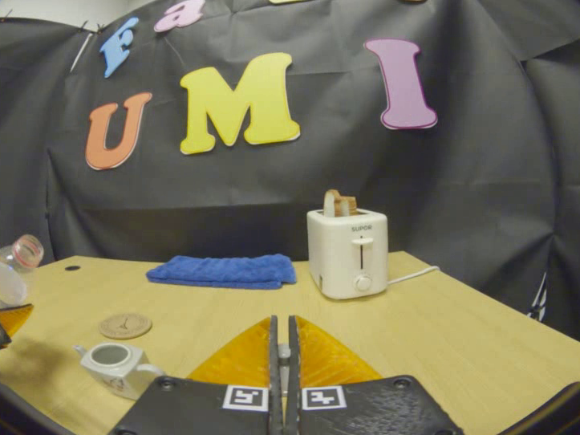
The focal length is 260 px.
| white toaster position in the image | [348, 253] |
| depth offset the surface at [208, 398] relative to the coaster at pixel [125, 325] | -10.9 inches |
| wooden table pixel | [452, 342] |
